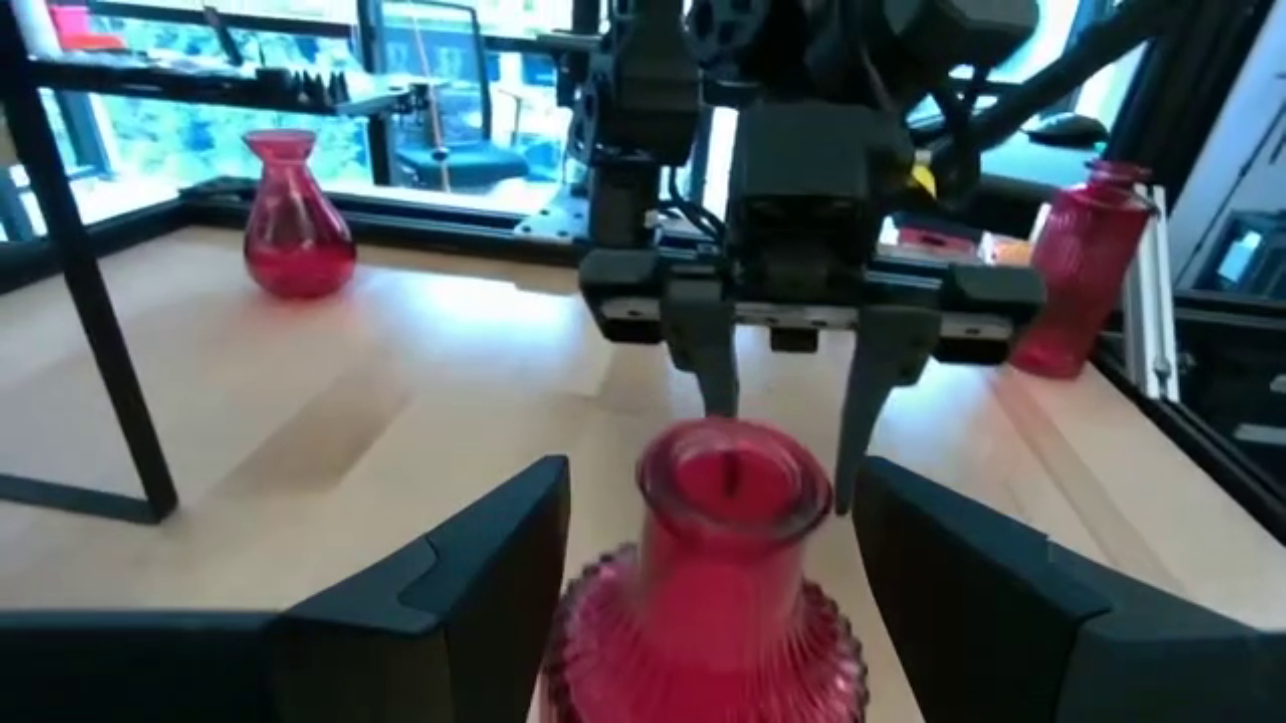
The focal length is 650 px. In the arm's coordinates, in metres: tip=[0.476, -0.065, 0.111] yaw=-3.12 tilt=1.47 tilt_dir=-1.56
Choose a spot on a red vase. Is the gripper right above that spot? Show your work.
Red vase: at (302, 252)
Spot straight below the gripper: below the picture
Gap right in the picture ≈ -0.232 m
Gap up in the picture ≈ 0.318 m
Picture right, in the arm's axes = (cos(yaw), sin(yaw)) = (cos(-3.12), sin(-3.12)) = (-1.000, -0.022)
Picture up, in the arm's axes = (-sin(yaw), cos(yaw)) = (0.022, -1.000)
Move = gap right * picture right + gap up * picture up = -0.232 * (-1.000, -0.022) + 0.318 * (0.022, -1.000) = (0.239, -0.313) m
Goal = tip + move = (0.476, -0.065) + (0.239, -0.313) = (0.715, -0.378) m
Length of the move = sqrt(0.239^2 + (-0.313)^2) = 0.394 m
Lined up (within 0.02 m)? 0.394 >= 0.02, so no
